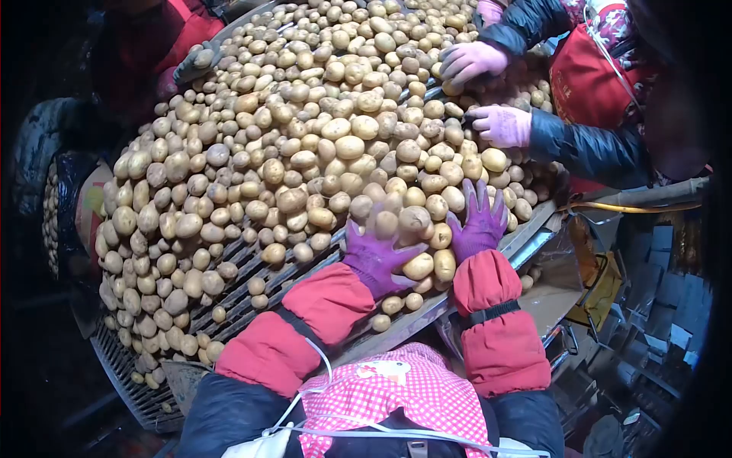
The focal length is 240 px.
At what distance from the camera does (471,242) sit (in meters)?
0.375

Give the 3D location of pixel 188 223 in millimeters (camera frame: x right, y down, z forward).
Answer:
(-347, -21, 378)

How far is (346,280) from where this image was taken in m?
0.361

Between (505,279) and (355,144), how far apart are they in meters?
0.339

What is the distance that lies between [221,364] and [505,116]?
60.8 centimetres

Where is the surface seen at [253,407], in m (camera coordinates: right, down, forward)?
(-0.121, 0.194, 0.187)

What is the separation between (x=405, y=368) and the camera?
252 mm

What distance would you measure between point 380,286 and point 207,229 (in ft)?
1.219

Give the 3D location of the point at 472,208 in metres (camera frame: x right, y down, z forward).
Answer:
(0.192, -0.044, 0.378)

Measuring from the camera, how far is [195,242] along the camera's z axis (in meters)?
0.433

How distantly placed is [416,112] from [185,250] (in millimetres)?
583

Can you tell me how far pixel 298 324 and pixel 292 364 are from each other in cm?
6.2

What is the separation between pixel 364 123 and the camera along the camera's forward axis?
388 millimetres

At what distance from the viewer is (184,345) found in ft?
1.312

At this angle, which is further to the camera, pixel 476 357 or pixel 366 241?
pixel 366 241

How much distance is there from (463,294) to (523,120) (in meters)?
0.341

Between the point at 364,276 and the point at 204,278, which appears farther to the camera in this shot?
the point at 204,278

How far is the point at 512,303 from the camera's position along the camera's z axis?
30.7cm

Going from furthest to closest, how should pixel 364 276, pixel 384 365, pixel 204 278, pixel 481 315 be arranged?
pixel 204 278
pixel 364 276
pixel 481 315
pixel 384 365

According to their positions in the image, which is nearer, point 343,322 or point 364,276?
point 343,322

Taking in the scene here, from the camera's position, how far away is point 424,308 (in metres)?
0.418

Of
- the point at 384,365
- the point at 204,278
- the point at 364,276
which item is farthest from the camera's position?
the point at 204,278

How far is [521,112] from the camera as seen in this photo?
327mm
